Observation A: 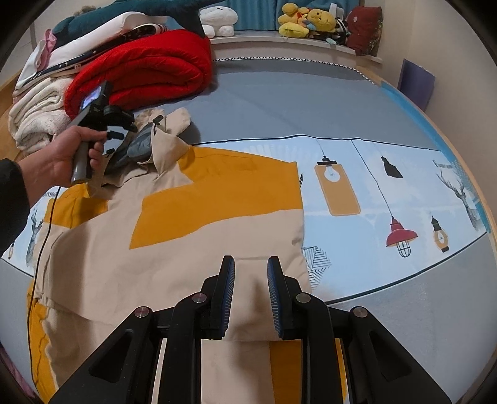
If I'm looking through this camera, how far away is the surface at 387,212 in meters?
0.275 m
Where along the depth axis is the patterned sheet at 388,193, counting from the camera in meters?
0.297 m
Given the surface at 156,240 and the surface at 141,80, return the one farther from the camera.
The surface at 141,80
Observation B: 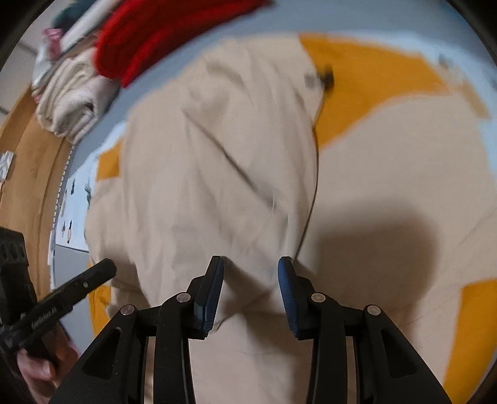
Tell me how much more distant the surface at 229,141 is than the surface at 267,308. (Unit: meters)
0.037 m
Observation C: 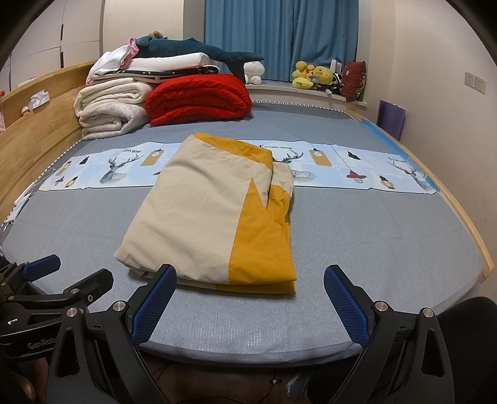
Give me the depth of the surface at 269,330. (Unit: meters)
0.231 m
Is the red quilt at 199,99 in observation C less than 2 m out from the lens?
Yes
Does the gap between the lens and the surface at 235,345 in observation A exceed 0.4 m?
No
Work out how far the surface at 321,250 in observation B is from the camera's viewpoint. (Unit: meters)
0.122 m
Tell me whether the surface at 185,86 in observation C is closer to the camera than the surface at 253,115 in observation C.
Yes
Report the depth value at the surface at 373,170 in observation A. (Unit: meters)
0.329 m
